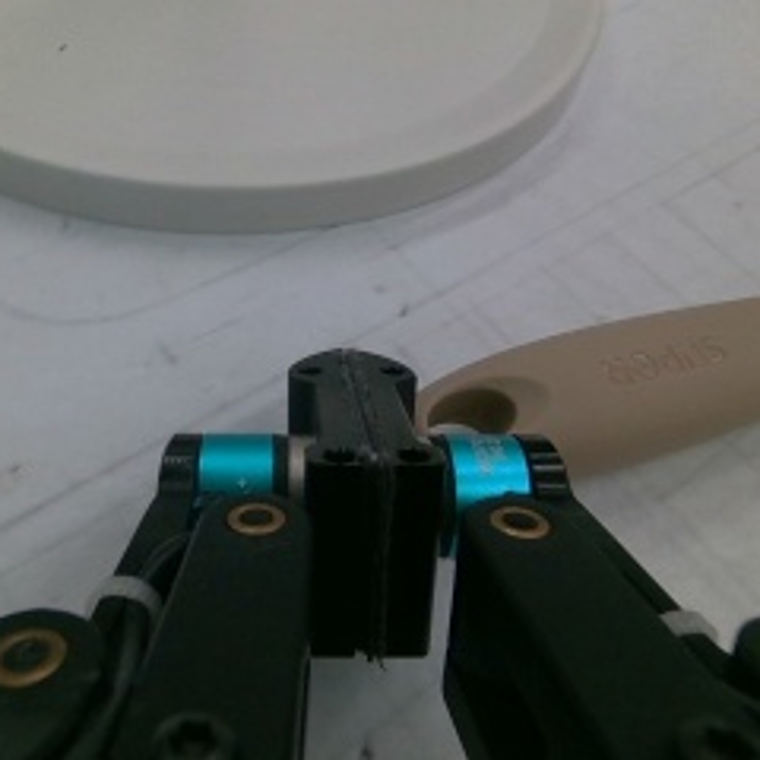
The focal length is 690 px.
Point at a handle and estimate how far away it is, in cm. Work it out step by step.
Position in the image: (717, 372)
Edge pixels: (673, 313), (708, 438)
Size in pixels = sqrt((708 - 673)^2 + (438 - 313)^2) = 130 px
Real size: about 2.3 cm
Distance = focal length * real size / size in pixels = 690 * 2.3 / 130 = 12.2 cm
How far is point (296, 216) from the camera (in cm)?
14.2
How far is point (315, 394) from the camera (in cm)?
9.1
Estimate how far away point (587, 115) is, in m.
0.174
